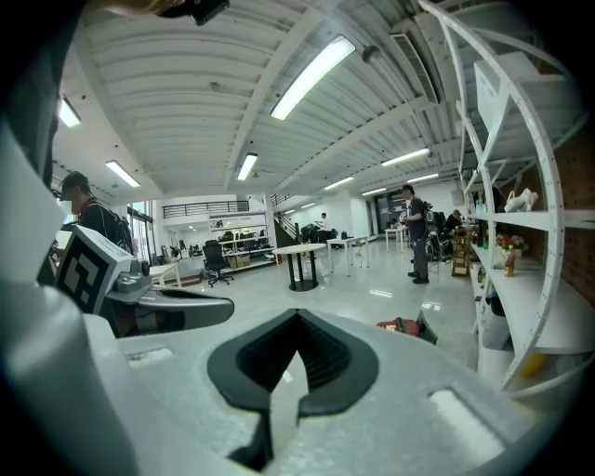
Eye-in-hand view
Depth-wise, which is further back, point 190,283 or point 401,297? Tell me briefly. Point 190,283 is further away.
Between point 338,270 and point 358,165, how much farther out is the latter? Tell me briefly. About 0.65 m further away.
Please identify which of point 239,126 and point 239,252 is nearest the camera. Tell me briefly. Pretty sure it's point 239,126.
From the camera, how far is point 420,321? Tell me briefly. Roughly 0.64 m from the viewpoint.
